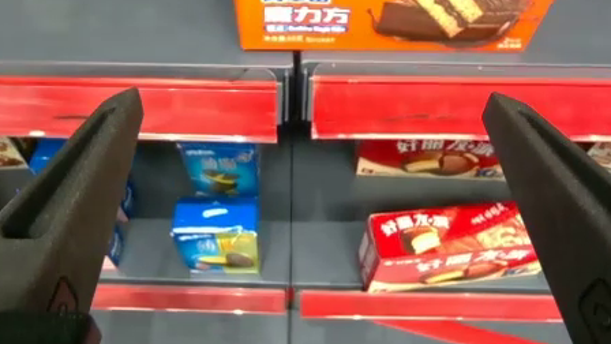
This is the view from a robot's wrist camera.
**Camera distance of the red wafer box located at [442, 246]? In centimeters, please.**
52.5 centimeters.

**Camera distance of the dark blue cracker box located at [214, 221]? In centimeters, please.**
52.8 centimeters.

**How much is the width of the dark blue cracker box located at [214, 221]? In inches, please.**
4.0 inches.

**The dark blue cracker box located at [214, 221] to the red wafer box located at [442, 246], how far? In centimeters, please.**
27.0 centimeters.

